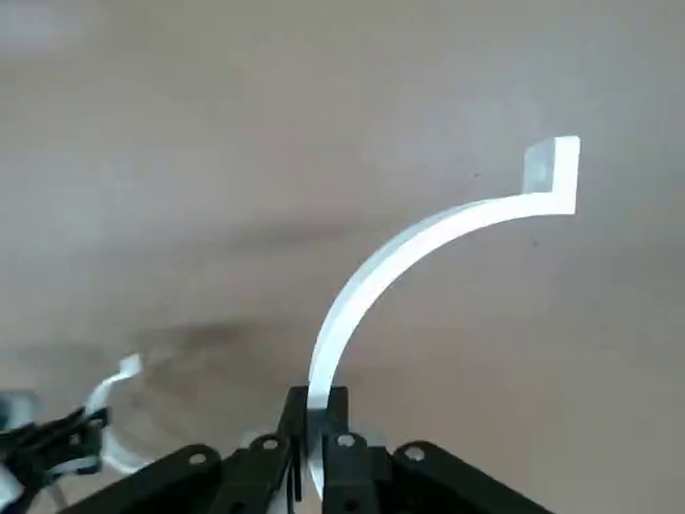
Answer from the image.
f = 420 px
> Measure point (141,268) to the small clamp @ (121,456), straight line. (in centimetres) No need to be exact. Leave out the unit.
23
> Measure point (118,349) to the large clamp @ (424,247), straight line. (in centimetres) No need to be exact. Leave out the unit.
50
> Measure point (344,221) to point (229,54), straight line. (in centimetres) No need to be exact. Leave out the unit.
22
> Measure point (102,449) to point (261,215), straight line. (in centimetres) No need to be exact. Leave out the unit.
30
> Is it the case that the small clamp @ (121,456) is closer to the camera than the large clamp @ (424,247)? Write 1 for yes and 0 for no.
0
